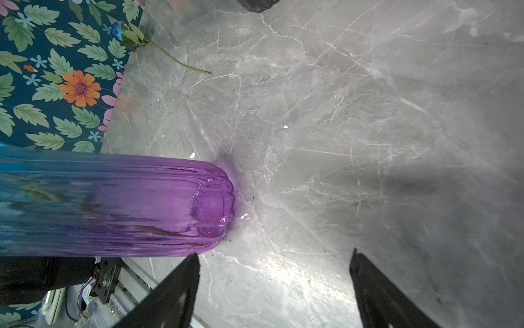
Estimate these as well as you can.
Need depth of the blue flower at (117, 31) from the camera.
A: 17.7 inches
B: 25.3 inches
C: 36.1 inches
B: 25.3 inches

